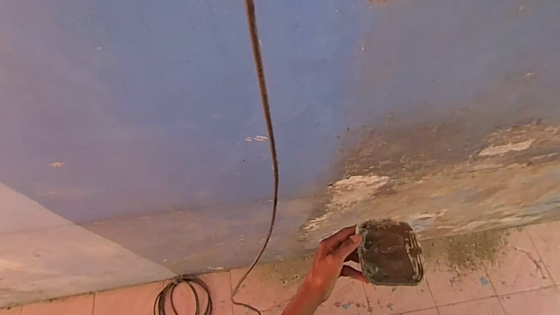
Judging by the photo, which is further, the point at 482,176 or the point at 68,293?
the point at 68,293

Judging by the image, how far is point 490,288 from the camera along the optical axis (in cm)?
138.8

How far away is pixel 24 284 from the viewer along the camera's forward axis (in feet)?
3.491

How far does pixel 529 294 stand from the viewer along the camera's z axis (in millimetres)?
1368

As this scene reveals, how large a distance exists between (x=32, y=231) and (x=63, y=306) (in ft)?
2.281

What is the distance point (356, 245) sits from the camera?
0.537 metres

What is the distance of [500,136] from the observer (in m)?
0.636

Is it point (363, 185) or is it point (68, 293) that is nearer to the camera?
point (363, 185)

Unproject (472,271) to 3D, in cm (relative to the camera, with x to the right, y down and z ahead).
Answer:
(88.8, 52.5, 142.6)

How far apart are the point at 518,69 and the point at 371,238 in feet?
1.180

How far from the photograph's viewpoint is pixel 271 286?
53.55 inches

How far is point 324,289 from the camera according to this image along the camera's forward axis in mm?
515

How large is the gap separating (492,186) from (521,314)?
809 millimetres

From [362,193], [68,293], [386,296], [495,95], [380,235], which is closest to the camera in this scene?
[495,95]

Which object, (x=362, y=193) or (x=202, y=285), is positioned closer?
(x=362, y=193)

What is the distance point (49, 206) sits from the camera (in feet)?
1.913

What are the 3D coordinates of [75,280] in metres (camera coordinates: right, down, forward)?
(-0.771, 0.462, 1.165)

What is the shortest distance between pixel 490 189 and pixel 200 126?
0.927m

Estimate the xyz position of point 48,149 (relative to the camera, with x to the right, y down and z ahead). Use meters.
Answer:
(-0.342, -0.012, 0.458)

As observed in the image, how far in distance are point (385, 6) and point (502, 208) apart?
46.40 inches

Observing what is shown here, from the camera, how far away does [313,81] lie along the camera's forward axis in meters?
0.407

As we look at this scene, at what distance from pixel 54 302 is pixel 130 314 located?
29.6cm

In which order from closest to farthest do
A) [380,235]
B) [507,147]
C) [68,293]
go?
1. [380,235]
2. [507,147]
3. [68,293]
